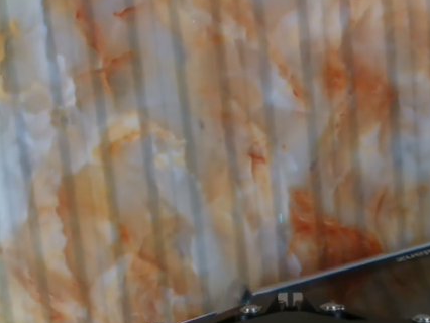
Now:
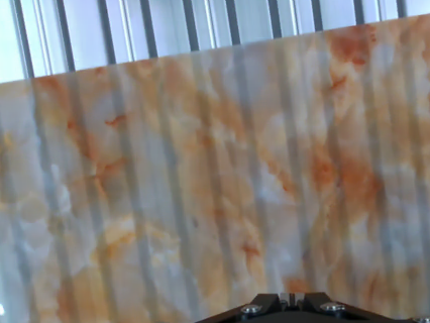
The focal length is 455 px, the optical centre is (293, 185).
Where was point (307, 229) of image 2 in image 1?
[316, 138]
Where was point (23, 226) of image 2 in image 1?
[26, 118]
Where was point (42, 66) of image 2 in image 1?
out of view
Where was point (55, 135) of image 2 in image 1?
[62, 25]
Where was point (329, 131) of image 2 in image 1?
[344, 35]
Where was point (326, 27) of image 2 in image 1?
out of view
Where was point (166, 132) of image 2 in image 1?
[175, 27]
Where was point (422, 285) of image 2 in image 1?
out of view
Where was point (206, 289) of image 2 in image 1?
[209, 194]
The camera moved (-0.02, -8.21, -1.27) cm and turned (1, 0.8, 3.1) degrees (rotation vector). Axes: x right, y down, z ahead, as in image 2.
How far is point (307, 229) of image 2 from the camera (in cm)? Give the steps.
In image 1: (316, 138)
Lens distortion: small
With the camera's turn undone = (316, 138) rotated by (-1, -0.8, -3.1) degrees = (307, 145)
Parallax in y = 145 - 229 = -84 px
Pixels from centre = 145 - 185 = -40 px
Depth = (focal length · move down - pixels from centre · move ahead) / parallax = (455 · (-8.21) - (-40) · (-1.27)) / (-84) = (-3735.55 - 50.8) / (-84) = -3786.35 / (-84) = 45.1 cm
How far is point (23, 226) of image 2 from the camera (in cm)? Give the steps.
In image 1: (26, 118)
Lens distortion: small
With the camera's turn undone = (26, 118) rotated by (-1, -0.8, -3.1) degrees = (15, 140)
Parallax in y = 140 - 226 = -86 px
Pixels from centre = 140 - 185 = -45 px
Depth = (focal length · move down - pixels from centre · move ahead) / parallax = (455 · (-8.21) - (-45) · (-1.27)) / (-86) = (-3735.55 - 57.15) / (-86) = -3792.7 / (-86) = 44.1 cm
